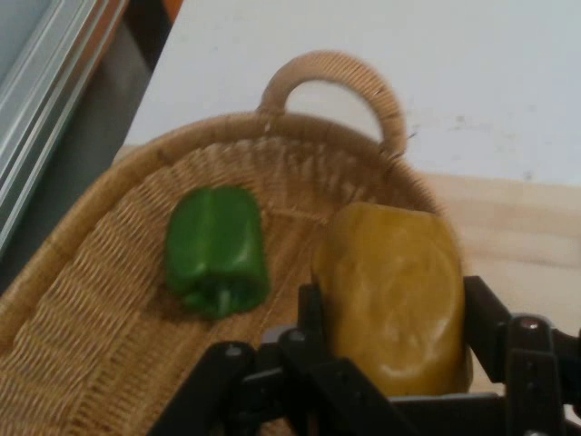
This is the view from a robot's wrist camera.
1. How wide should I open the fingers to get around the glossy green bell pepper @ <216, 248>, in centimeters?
6.3 centimeters
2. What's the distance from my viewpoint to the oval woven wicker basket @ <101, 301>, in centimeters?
38.0 centimeters
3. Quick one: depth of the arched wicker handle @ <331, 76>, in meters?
0.348 meters
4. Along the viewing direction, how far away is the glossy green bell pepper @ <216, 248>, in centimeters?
34.5 centimeters
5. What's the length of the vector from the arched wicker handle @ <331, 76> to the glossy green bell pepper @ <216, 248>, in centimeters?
13.1 centimeters
